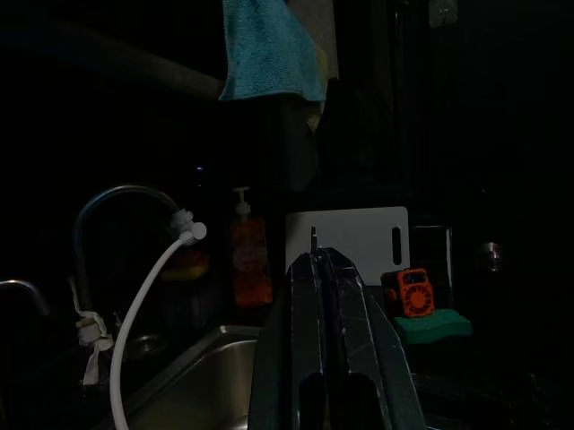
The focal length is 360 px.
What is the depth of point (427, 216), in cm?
87.9
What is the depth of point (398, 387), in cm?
6.4
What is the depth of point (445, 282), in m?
0.826
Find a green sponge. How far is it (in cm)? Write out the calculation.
Pixel: (445, 322)
Endpoints: (431, 315), (436, 340)
Size in pixels = sqrt((436 - 431)^2 + (340 - 315)^2) = 25 px
True size ≈ 4.4 cm
Depth = focal length * true size / size in pixels = 360 * 4.4 / 25 = 63.4 cm
